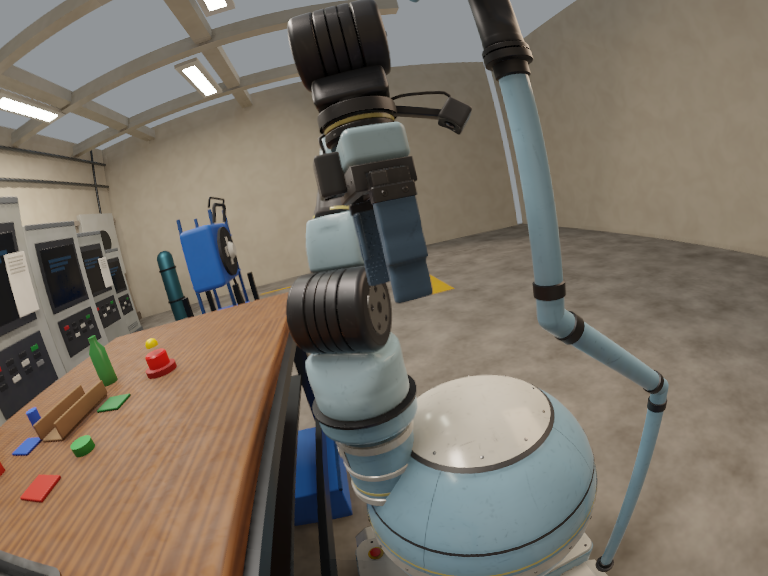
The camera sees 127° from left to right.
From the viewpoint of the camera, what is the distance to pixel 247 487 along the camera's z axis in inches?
15.54

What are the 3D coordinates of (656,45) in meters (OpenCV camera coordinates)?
(3.773, -3.358, 2.896)

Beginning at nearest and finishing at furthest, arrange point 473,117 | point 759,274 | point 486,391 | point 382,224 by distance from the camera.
point 382,224
point 486,391
point 759,274
point 473,117

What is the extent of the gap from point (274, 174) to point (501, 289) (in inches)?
214.70

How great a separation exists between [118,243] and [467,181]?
27.205 feet

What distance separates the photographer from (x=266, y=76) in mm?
5272

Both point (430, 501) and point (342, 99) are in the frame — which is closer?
point (342, 99)

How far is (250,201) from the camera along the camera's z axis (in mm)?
6927

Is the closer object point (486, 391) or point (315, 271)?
point (315, 271)

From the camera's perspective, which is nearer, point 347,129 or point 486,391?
point 347,129

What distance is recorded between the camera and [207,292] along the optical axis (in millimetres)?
3534

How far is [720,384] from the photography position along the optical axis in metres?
1.189

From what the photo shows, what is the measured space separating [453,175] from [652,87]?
15.851 ft

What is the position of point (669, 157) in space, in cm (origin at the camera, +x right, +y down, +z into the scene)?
(406.8, -185.9, 352.2)

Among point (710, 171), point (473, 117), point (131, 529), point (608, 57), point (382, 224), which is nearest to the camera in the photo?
point (382, 224)

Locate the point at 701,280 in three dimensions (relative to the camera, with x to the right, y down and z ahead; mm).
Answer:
(3118, -74, 2403)

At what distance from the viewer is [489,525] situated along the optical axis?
17.72 inches

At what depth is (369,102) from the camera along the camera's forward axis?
0.246m

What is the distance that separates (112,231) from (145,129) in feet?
7.863

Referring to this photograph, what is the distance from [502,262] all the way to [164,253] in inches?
226.40

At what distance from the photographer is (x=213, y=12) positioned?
108.06 inches

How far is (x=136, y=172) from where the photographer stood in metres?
6.244

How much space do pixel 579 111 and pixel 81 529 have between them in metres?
7.135
